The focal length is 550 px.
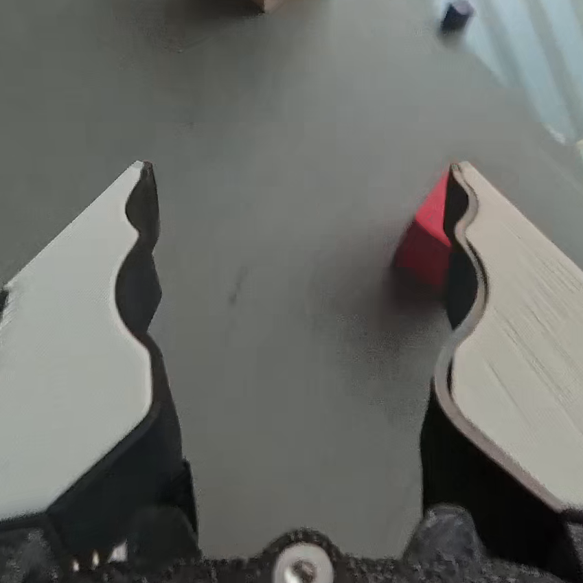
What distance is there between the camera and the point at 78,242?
0.339 feet

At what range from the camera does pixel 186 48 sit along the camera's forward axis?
24.8 centimetres

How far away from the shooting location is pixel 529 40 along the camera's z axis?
10.57 inches

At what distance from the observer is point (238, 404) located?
0.189 meters

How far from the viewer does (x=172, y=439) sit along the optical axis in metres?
0.084

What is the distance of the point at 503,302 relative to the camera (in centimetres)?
8.9

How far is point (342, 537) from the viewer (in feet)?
0.579

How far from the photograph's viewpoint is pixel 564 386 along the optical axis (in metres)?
0.076
